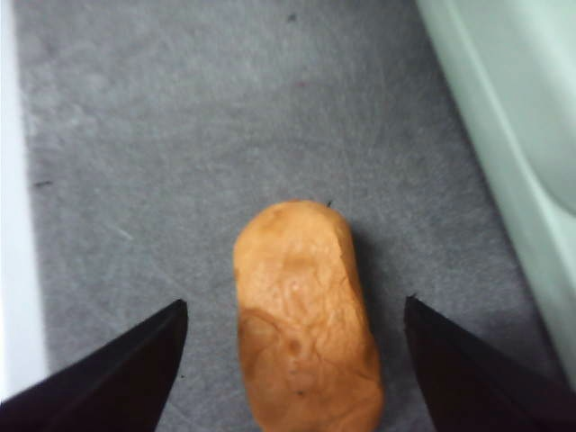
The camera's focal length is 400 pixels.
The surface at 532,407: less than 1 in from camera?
no
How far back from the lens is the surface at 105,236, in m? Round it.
around 0.20 m
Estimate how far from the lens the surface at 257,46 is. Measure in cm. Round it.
around 22 cm
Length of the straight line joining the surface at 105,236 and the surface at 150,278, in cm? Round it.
around 3 cm
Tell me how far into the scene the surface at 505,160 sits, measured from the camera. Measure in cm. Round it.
around 15 cm
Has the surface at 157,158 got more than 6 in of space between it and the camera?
yes
